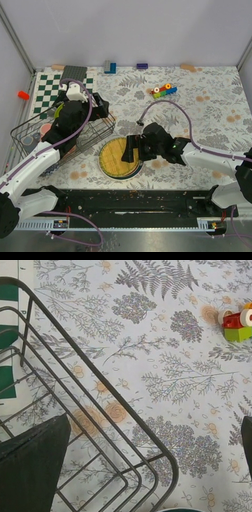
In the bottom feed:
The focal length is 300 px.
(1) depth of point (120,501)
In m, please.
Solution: I'd estimate 0.345 m.
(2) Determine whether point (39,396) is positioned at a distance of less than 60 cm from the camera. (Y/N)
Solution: Y
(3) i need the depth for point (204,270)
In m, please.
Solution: 0.541 m.
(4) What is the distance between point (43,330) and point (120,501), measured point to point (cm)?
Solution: That's roughly 23.6 cm.
